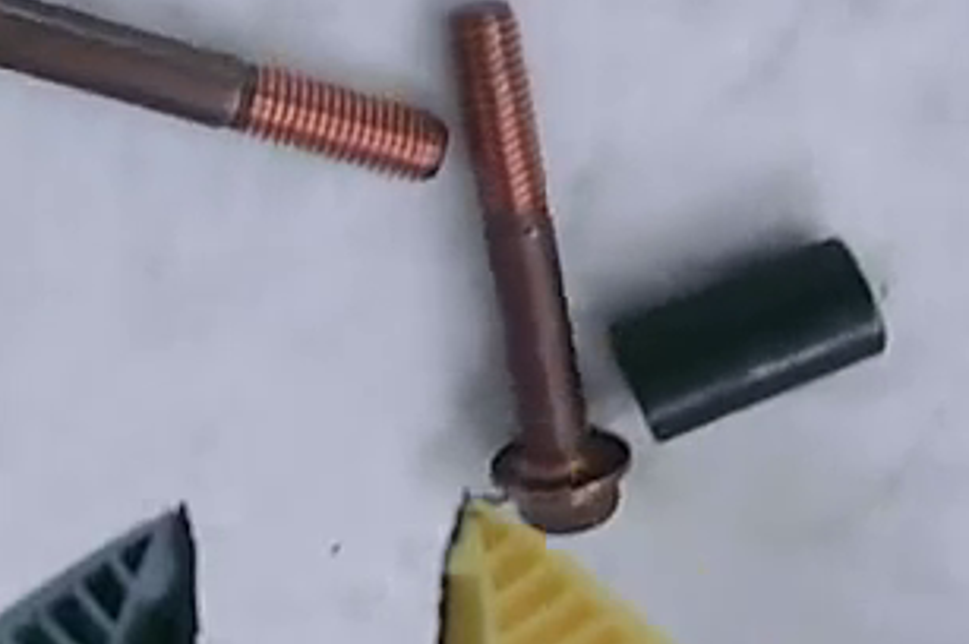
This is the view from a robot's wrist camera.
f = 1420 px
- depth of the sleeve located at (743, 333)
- 7.7 inches
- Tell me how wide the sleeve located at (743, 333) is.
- 0.7 inches
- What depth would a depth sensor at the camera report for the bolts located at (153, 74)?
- 7.4 inches
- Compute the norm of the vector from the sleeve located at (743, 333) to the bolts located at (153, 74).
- 3.4 inches
